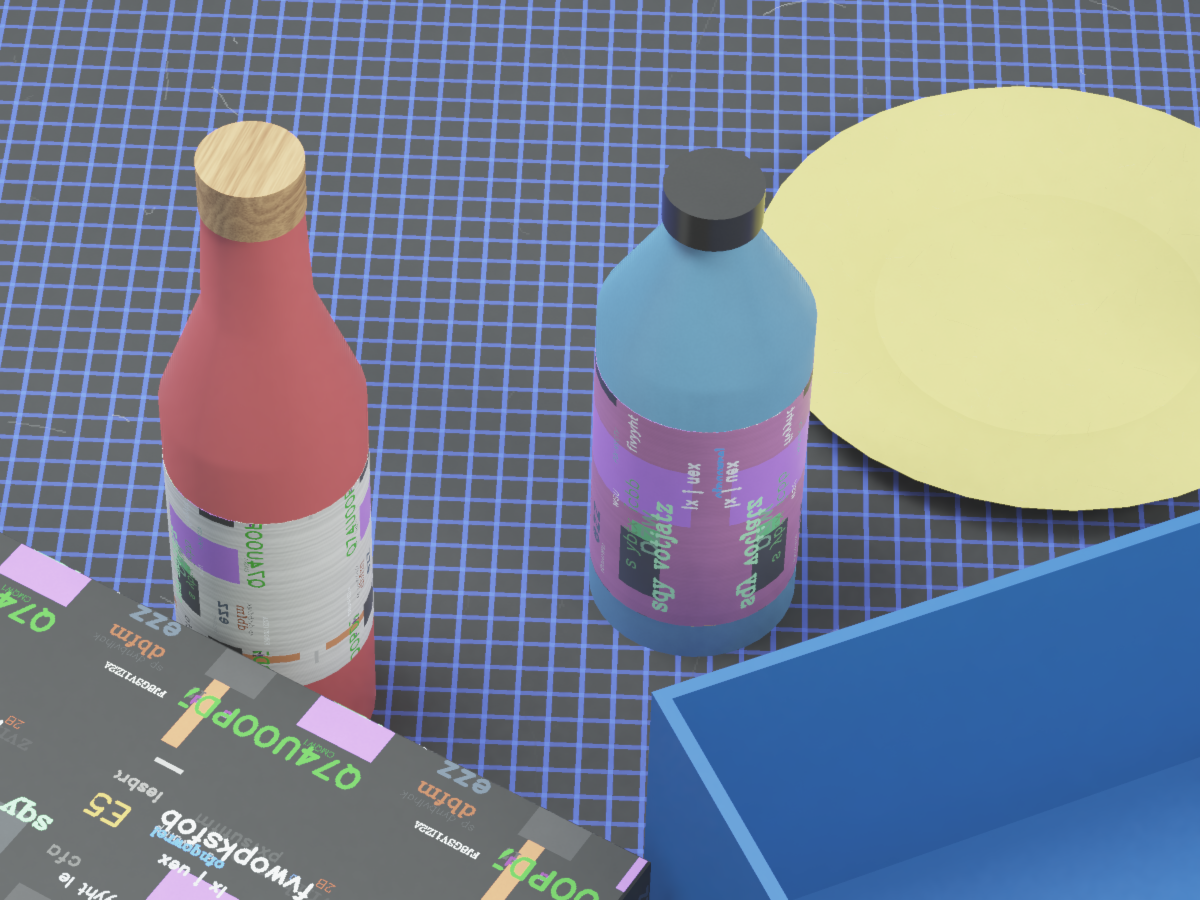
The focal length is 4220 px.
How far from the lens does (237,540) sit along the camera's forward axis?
1.218 metres

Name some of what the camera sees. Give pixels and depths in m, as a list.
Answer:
- plate (1008, 294): 1.436 m

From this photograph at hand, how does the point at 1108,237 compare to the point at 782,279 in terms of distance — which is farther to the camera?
the point at 1108,237

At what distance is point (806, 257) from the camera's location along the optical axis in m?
1.434

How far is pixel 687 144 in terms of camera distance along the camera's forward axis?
58.58 inches

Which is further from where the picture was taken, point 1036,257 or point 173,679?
point 1036,257

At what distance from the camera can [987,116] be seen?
1.482m

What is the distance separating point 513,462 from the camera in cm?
138.5

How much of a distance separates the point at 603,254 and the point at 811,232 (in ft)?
0.236

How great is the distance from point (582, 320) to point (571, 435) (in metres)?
0.053

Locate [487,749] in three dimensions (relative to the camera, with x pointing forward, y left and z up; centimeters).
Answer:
(130.4, 3.5, -9.2)

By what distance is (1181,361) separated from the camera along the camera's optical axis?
1416 millimetres

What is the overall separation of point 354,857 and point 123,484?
22.4 cm

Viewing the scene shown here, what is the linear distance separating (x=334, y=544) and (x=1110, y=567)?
225mm

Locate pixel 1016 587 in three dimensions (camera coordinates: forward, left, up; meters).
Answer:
(1.197, -0.118, -0.039)

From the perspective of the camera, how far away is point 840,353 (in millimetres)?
1406

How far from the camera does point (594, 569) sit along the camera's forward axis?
1.335 meters

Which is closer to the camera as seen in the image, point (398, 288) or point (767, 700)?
point (767, 700)
